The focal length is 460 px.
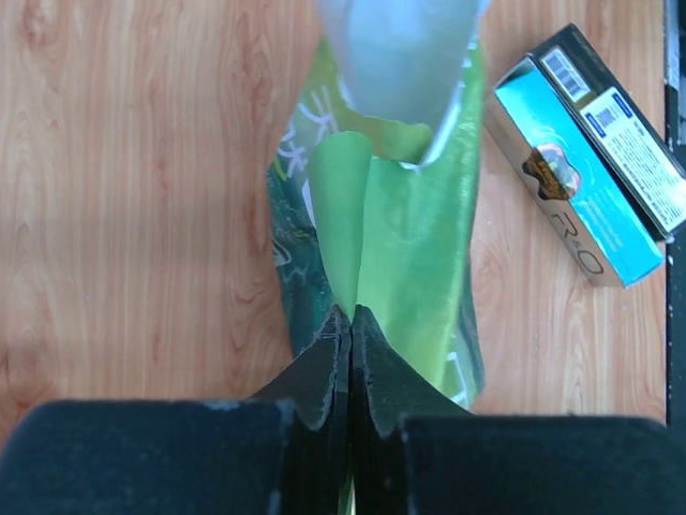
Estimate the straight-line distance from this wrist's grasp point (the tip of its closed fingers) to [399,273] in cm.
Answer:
3.1

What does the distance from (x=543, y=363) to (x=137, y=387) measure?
34.6 cm

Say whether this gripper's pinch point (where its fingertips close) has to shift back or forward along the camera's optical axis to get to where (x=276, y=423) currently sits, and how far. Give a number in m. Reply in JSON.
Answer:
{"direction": "back", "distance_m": 0.116}

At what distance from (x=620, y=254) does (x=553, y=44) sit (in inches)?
6.92

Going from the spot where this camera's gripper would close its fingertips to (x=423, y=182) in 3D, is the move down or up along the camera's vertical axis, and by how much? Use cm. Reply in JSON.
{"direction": "up", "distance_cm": 4.7}

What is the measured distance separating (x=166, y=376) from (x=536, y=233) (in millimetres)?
339

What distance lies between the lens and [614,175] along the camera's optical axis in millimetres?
363

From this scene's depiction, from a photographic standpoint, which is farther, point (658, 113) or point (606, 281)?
point (658, 113)

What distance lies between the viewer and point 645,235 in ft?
1.161

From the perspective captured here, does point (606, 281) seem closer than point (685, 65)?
Yes

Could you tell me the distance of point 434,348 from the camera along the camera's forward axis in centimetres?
16.8

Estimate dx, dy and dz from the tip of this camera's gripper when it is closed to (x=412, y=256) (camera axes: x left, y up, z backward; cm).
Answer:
(-2.3, 1.9, -2.5)

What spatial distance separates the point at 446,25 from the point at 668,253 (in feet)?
1.204

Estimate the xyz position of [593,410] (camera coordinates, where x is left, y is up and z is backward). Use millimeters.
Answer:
(-219, -134, -396)

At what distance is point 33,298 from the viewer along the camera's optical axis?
38.8 centimetres

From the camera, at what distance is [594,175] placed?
35.5 centimetres

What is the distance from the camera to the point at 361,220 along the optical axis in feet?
0.471

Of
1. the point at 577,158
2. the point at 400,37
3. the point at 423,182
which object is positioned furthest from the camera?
the point at 577,158

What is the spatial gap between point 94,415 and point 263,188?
1.226 ft

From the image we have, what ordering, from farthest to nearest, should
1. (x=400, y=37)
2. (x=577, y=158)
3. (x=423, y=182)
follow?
(x=577, y=158) > (x=423, y=182) > (x=400, y=37)

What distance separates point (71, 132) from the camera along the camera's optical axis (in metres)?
0.394

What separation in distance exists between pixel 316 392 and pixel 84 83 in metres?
0.418

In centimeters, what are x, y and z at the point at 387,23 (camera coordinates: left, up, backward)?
(-1.4, 7.6, -14.9)

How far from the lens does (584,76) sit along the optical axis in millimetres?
366

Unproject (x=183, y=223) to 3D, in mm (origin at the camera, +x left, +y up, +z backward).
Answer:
(134, 28, -394)

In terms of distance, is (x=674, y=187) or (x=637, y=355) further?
(x=637, y=355)

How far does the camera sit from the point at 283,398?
0.078 m
